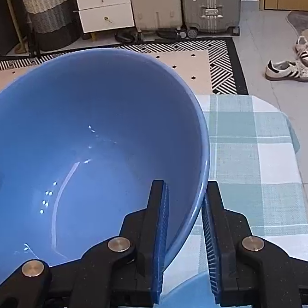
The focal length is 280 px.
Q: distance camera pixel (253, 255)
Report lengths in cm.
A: 7.3 cm
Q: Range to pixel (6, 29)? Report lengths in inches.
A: 81.8 in
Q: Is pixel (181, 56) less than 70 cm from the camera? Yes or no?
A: no
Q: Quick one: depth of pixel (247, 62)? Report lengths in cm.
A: 156.0 cm
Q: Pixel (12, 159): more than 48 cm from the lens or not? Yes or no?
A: no
